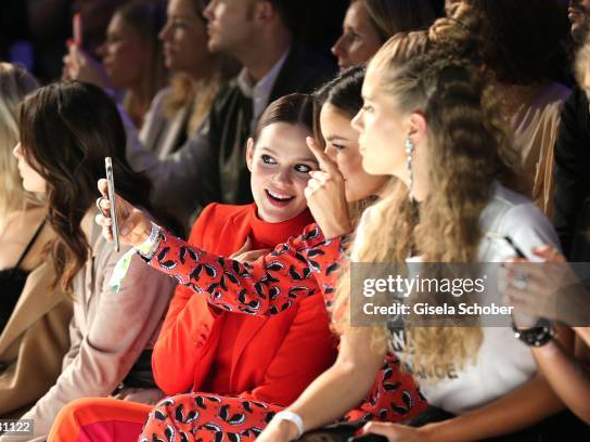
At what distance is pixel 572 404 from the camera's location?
449 cm

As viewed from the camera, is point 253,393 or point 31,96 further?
point 31,96

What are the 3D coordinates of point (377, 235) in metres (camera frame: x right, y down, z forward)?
(0.16, 0.03, 4.85)

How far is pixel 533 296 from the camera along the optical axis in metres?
4.42

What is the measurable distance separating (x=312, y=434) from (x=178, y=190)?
425cm

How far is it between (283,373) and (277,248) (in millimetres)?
269

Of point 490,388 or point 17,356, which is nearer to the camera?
point 490,388

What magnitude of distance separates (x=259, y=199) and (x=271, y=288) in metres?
0.35

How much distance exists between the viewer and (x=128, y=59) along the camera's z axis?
10.9 m

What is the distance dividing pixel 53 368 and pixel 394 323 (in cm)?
231

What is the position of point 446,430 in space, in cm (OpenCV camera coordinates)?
(28, 39, 465)

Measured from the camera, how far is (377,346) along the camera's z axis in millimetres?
4805

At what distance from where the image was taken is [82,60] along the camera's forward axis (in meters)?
9.51

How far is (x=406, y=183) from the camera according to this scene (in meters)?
4.81

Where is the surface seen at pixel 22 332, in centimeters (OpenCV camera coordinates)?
(-75, 31, 693)

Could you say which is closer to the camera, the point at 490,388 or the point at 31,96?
the point at 490,388

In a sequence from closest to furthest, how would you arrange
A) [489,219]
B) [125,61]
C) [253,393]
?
[489,219] → [253,393] → [125,61]

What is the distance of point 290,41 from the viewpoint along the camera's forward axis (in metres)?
8.50

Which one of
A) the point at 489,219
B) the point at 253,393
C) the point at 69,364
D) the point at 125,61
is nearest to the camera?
the point at 489,219

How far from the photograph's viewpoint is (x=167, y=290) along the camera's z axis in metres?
6.37

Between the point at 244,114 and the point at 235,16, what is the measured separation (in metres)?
0.39

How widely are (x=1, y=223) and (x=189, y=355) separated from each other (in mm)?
1928

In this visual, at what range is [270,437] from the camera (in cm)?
474
